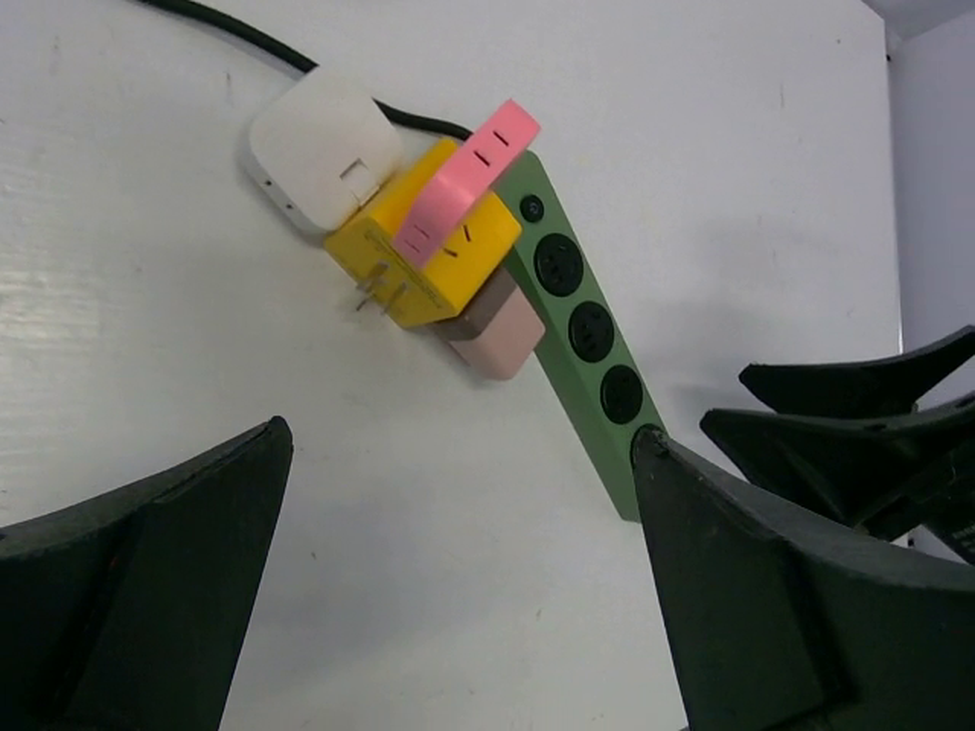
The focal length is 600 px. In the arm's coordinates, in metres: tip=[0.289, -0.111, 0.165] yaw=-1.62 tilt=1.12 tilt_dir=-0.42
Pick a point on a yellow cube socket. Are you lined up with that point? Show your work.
Yellow cube socket: at (428, 296)
Where the gripper would land if lowered vertically: (270, 437)
Gap right in the picture ~ 0.052 m
Gap up in the picture ~ 0.065 m
Picture right, in the arm's axes = (cos(yaw), sin(yaw)) = (cos(-1.62), sin(-1.62)) = (-0.049, -0.999)
Picture up, in the arm's axes = (-sin(yaw), cos(yaw)) = (0.999, -0.049)
Move = gap right * picture right + gap up * picture up = 0.052 * (-0.049, -0.999) + 0.065 * (0.999, -0.049) = (0.062, -0.055) m
Target = tip + move = (0.289, -0.111) + (0.062, -0.055) = (0.351, -0.166) m
Length of the move = sqrt(0.062**2 + (-0.055)**2) = 0.083 m
Lined up (within 0.02 m)? 0.083 >= 0.02, so no
